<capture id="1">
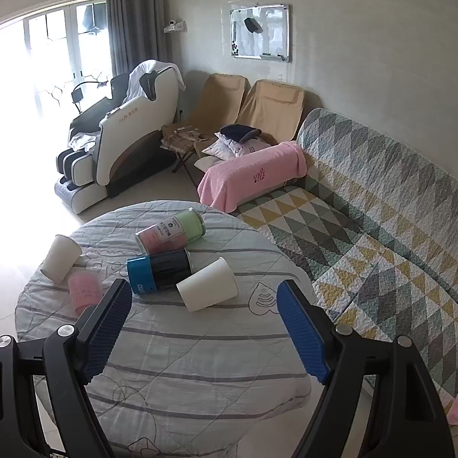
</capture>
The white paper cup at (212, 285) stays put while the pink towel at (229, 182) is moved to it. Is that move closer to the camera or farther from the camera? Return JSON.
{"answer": "closer"}

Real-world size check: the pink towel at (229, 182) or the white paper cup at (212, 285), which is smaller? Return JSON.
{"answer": "white paper cup"}

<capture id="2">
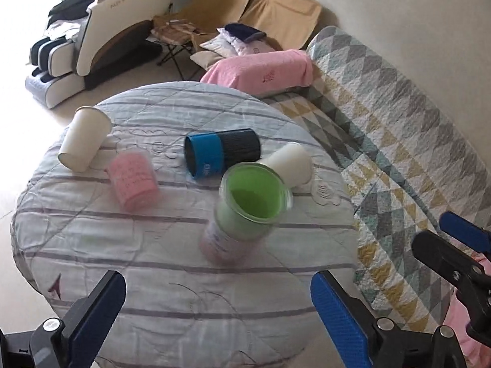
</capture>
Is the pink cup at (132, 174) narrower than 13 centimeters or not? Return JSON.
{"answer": true}

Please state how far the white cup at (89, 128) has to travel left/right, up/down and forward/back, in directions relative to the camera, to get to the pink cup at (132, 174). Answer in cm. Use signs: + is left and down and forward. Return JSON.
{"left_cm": -8.5, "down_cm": 7.9, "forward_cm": -2.7}

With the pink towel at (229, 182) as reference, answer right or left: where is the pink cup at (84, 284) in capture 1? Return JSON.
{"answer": "left"}

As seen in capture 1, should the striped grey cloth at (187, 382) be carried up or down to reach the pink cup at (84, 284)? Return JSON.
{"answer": "up"}

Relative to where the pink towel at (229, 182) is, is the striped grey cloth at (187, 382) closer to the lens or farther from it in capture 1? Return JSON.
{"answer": "closer"}

